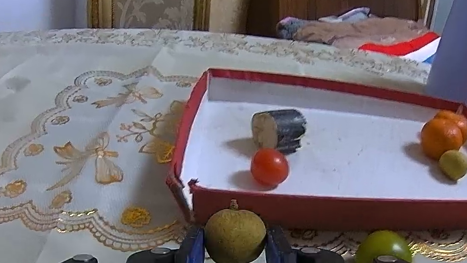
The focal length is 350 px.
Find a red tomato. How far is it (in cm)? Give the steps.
Location: (270, 168)
Edges: (250, 163), (289, 171)
Size in the image = √((289 - 250)² + (171 - 163)²) = 40 px
True size ≈ 2.8 cm
Distance = focal length · true size / size in the image = 350 · 2.8 / 40 = 24.5 cm
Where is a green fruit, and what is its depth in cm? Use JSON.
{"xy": [380, 243], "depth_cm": 17.5}
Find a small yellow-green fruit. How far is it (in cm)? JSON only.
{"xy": [454, 162], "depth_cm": 27.6}
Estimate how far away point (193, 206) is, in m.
0.200
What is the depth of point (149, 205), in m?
0.228
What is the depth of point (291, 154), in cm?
29.7
